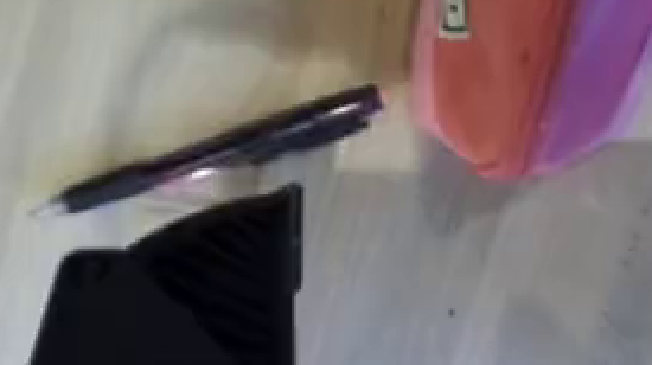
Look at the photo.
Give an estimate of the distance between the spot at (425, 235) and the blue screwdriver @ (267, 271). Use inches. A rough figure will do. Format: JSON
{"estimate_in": null}

Can the camera see the black pen right now? Format: JSON
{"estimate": true}

Find the depth of the spot at (430, 321). Use inches. A rough figure will do. Format: JSON
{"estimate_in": 13}

